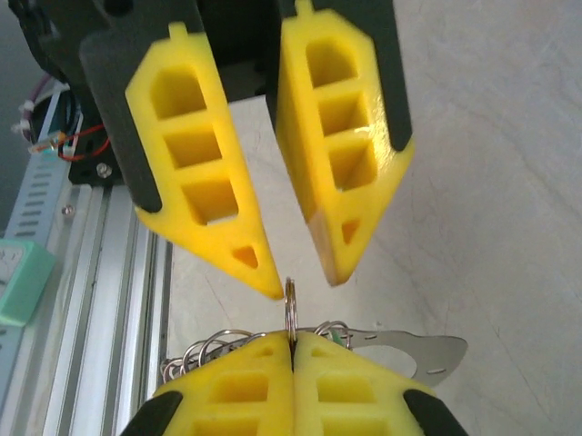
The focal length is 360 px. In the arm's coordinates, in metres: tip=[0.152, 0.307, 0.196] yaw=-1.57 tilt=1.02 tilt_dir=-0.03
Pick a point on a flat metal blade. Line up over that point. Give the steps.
Flat metal blade: pixel (409, 350)
Spot straight below the gripper: (280, 409)
Gap right in the picture ≈ 0.095 m
Gap up in the picture ≈ 0.037 m
Picture right, in the arm's axes = (cos(yaw), sin(yaw)) = (cos(-1.57), sin(-1.57)) = (0.001, -1.000)
Picture up, in the arm's axes = (-sin(yaw), cos(yaw)) = (1.000, 0.001)
Move = gap right × picture right + gap up × picture up = 0.095 × (0.001, -1.000) + 0.037 × (1.000, 0.001) = (0.037, -0.095) m
Goal = tip + move = (0.152, 0.307) + (0.037, -0.095) = (0.189, 0.212) m
Length of the move = √(0.037² + (-0.095)²) = 0.102 m
Lined up to begin with (within 0.02 m)? 0.102 ≥ 0.02, so no
